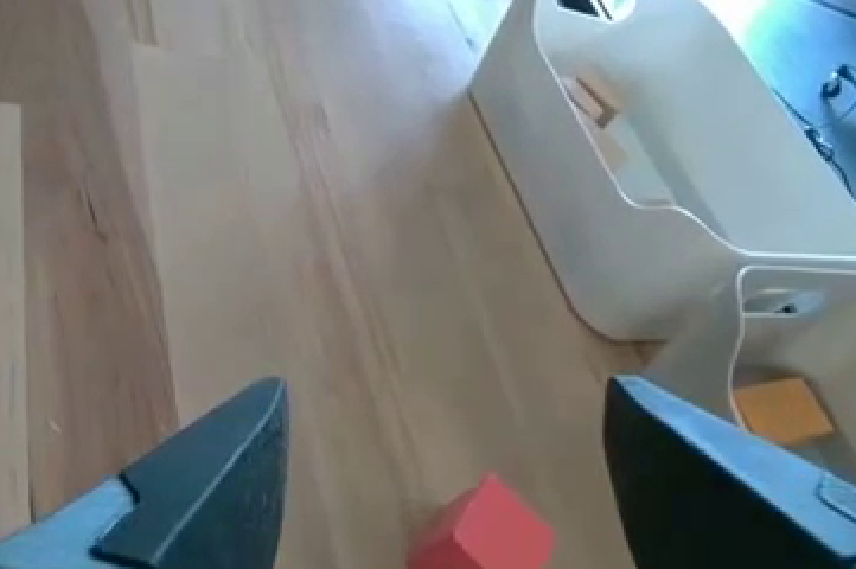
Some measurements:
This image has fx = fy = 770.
**Question:** How far must I translate sideways so my jaws align with the red block at <480, 555>?
**Answer:** 2 cm right

**Question:** Is it an upward or downward move in the gripper's image to point at the red block at <480, 555>?
**Answer:** Down

**Question:** How far does the arm still need to advance before the fingertips are even with the red block at <480, 555>?
**Answer:** Approx. 9 cm

